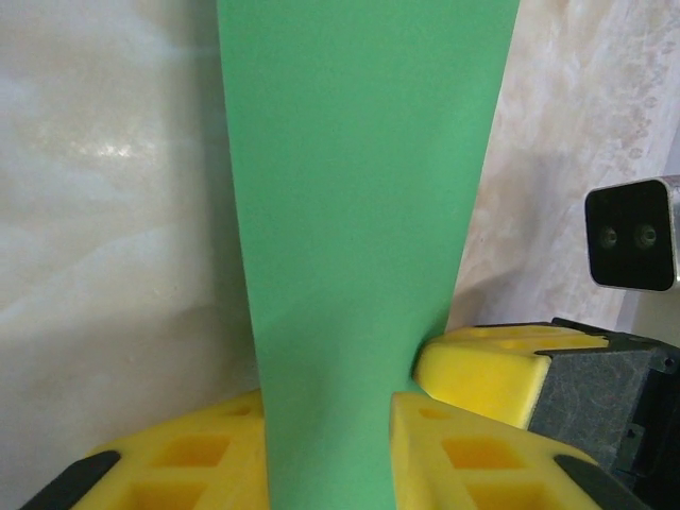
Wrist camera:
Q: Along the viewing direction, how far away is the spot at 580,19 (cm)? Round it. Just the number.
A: 17
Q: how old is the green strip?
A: can't tell from the photo
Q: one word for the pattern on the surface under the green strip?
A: marbled
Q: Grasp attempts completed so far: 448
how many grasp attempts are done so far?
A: 448 grasp attempts
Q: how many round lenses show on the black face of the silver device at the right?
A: two
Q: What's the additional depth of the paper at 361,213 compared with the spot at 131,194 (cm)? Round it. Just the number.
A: 4
